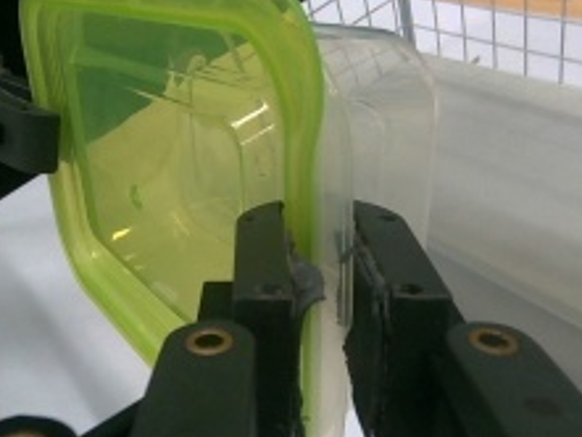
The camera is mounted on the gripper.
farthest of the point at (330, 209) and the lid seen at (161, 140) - The lid seen at (161, 140)
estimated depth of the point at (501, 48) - 431 mm
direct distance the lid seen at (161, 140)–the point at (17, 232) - 341 mm
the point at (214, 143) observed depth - 162 mm
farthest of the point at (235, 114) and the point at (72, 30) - The point at (72, 30)
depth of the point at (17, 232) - 459 mm
